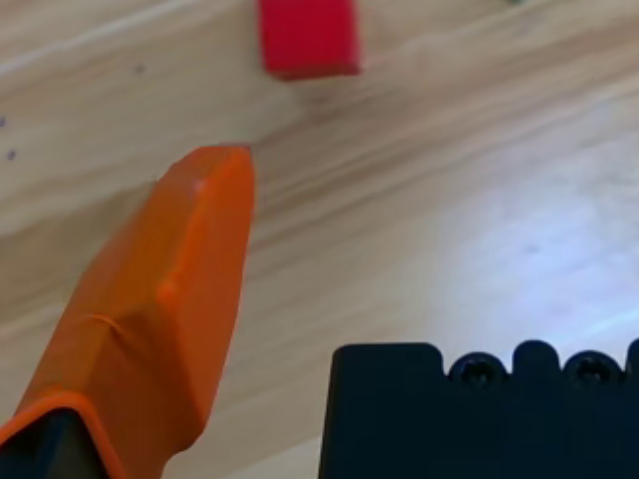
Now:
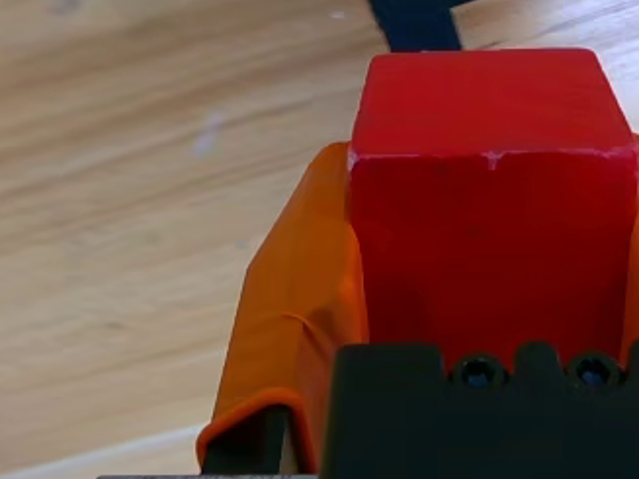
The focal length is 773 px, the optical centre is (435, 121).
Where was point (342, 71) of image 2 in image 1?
out of view
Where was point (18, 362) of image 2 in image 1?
[464, 284]
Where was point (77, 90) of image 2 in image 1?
[521, 84]
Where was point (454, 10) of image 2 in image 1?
out of view
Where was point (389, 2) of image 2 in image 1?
out of view
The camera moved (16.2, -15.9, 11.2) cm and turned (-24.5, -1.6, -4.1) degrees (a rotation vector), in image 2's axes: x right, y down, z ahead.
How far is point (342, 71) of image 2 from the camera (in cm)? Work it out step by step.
Same point in image 1: out of view, so can't triangulate
Depth ≈ 21.7 cm
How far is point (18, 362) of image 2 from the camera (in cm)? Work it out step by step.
Same point in image 1: (464, 284)
Lens distortion: small
Without the rotation = (464, 284) rotated by (24.5, 1.6, 4.1) degrees = (486, -49)
Shift in x = 486 - 18 = 468 px
Pixels from centre = 486 - 435 = 51 px
Depth = (focal length * move right - pixels from centre * move ahead) / shift = (773 * 16.2 - 51 * 11.2) / 468 = (12522.6 - 571.2) / 468 = 11951.4 / 468 = 25.5 cm
